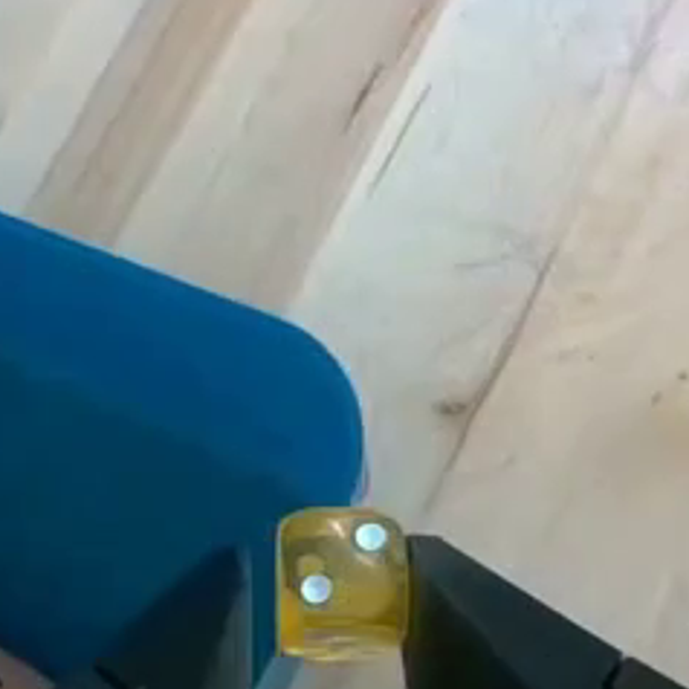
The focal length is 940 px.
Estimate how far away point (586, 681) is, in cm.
7.0
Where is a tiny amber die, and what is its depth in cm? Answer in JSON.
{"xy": [345, 577], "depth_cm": 10.0}
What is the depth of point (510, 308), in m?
0.191
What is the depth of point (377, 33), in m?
0.216
